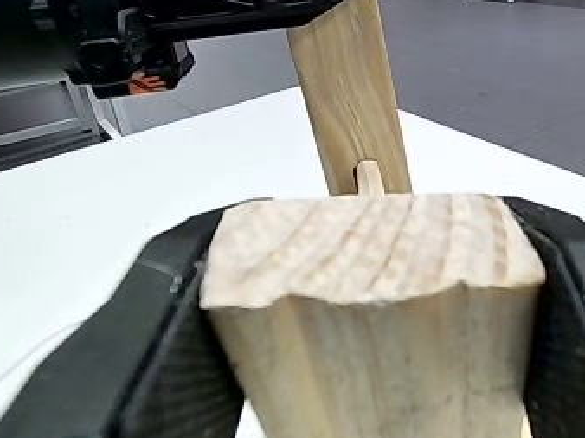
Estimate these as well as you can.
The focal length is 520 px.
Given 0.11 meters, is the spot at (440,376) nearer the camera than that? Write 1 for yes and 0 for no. 1
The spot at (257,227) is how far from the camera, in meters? 0.080 meters
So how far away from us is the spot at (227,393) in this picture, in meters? 0.079 meters
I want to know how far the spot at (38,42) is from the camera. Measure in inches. 7.5 inches
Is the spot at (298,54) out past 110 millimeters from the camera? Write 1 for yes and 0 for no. 1
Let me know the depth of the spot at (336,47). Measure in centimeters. 19.3 centimeters
